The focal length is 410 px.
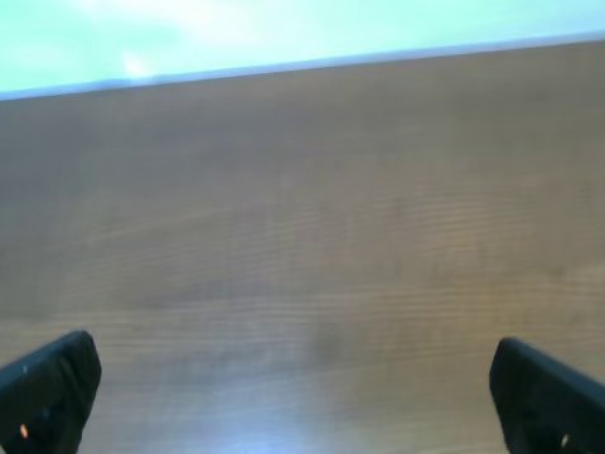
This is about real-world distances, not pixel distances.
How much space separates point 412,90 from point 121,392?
54.0 cm

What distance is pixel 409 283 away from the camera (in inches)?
18.45

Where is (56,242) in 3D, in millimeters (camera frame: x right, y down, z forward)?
(-309, 20, 507)

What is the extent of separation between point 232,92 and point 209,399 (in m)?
0.42

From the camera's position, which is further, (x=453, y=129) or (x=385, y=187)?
(x=453, y=129)

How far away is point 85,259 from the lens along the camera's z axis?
49.4 cm

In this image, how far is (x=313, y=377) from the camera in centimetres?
42.4

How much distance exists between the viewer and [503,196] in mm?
517

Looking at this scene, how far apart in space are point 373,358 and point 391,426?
0.217 feet

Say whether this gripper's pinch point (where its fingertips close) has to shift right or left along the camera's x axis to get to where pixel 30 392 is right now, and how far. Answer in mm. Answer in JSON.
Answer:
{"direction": "left", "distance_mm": 48}

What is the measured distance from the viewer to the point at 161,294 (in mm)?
471

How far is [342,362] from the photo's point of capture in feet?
1.41

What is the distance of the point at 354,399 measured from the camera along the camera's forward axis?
0.41 m

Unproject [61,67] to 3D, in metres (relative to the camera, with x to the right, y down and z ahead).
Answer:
(-0.370, -0.245, 0.621)

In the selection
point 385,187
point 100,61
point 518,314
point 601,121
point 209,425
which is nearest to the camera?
point 209,425

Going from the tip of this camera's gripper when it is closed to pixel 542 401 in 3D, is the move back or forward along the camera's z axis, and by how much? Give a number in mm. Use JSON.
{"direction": "back", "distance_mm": 19}

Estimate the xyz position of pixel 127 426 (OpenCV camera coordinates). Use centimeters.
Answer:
(-17.6, 20.2, 40.6)

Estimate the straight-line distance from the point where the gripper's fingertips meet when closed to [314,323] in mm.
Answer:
361

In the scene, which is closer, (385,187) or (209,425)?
(209,425)

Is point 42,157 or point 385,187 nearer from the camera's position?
point 385,187

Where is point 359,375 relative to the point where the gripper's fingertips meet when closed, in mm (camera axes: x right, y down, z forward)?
(61, 123, 326)

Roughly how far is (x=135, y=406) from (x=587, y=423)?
1.436 ft

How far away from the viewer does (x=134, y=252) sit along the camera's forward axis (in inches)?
19.56

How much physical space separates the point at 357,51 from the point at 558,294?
0.44 meters

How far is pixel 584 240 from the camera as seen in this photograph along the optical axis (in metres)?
0.48

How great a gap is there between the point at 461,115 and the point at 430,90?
2.39 inches

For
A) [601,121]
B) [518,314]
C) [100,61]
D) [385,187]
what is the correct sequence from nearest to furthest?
[518,314] < [385,187] < [601,121] < [100,61]
